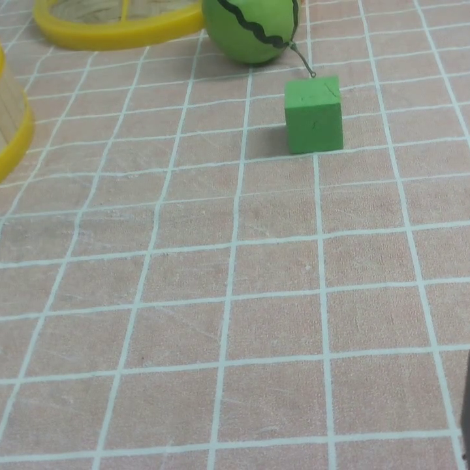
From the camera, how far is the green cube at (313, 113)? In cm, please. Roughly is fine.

Approximately 38 centimeters.

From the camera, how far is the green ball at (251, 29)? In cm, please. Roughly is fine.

Approximately 45 centimeters.

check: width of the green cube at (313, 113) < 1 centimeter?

no

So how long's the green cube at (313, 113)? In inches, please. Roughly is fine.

Best guess, 2 inches.

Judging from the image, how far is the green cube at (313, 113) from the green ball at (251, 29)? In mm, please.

About 116 millimeters.

